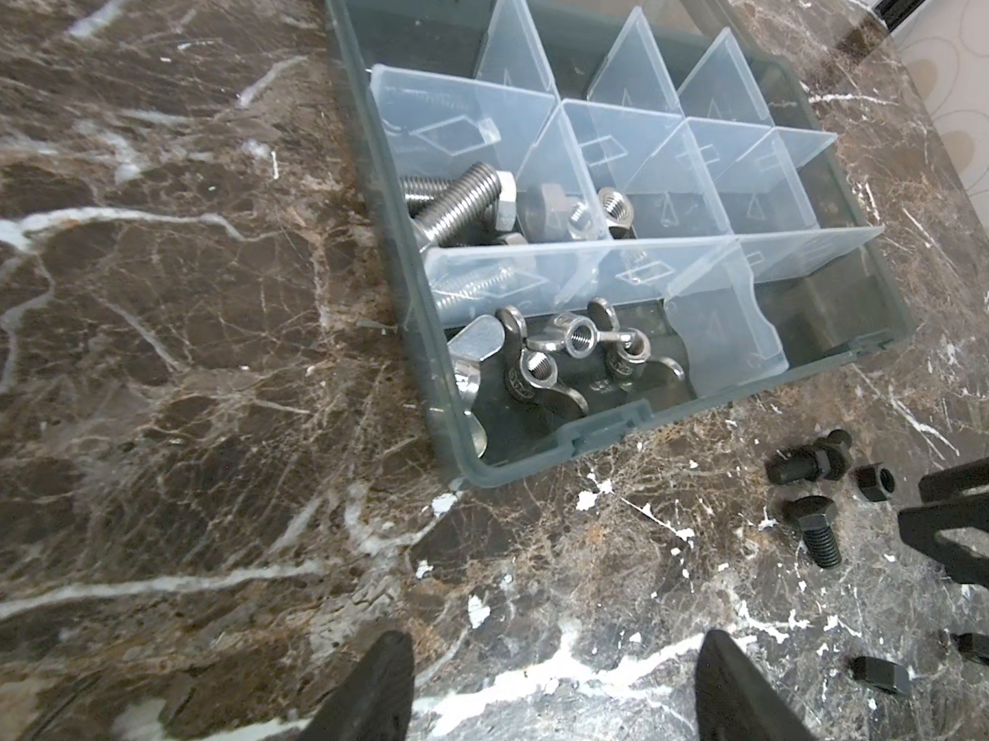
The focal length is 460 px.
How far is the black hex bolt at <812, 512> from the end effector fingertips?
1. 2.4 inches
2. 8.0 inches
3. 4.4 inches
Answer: 2. 8.0 inches
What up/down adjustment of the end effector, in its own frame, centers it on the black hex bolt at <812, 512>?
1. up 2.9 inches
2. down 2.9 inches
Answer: 2. down 2.9 inches
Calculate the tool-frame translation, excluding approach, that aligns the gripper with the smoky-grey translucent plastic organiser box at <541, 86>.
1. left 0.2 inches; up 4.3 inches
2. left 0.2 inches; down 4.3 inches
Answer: 1. left 0.2 inches; up 4.3 inches
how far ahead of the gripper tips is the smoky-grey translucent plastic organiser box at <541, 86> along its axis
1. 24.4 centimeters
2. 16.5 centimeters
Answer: 2. 16.5 centimeters
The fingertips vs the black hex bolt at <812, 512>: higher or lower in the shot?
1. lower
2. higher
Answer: 1. lower
